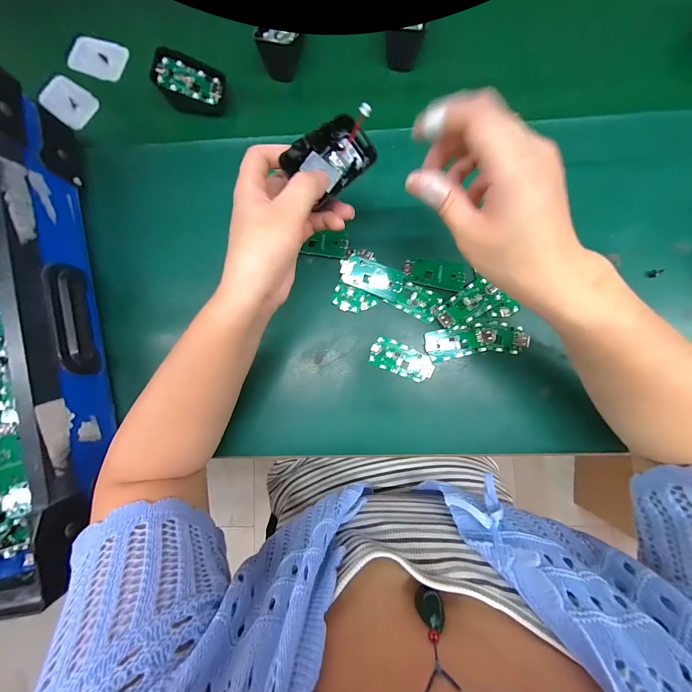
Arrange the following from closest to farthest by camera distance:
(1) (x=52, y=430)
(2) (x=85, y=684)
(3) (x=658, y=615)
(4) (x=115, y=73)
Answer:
(2) (x=85, y=684)
(3) (x=658, y=615)
(1) (x=52, y=430)
(4) (x=115, y=73)

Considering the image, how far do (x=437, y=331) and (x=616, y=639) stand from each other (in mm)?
226

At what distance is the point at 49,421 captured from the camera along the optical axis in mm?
236

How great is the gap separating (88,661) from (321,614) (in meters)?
0.11

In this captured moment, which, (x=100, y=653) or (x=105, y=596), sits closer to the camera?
(x=100, y=653)

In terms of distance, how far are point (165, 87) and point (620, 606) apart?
562 millimetres

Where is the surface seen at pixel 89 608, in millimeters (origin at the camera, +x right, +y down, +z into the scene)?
(-141, 144, 160)

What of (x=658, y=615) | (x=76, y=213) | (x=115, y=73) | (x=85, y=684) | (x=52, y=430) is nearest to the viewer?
(x=85, y=684)

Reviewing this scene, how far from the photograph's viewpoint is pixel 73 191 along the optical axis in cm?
31.0

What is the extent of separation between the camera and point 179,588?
173 mm

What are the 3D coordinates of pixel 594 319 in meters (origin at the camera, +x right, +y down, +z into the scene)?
(0.143, -0.015, 0.168)

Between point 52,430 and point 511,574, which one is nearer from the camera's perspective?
point 511,574

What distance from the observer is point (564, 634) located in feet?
0.48

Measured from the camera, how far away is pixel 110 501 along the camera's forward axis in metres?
0.22

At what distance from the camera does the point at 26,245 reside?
0.820ft

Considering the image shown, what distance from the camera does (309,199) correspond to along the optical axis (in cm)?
19.7

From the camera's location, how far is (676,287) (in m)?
0.29

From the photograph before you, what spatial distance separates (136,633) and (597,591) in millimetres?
256

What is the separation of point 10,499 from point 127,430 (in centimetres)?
16.6

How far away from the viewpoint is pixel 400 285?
0.979 ft

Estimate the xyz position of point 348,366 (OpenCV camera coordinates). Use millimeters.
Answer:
(2, 22, 305)

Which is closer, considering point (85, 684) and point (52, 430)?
point (85, 684)

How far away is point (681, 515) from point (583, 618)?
10.1 centimetres
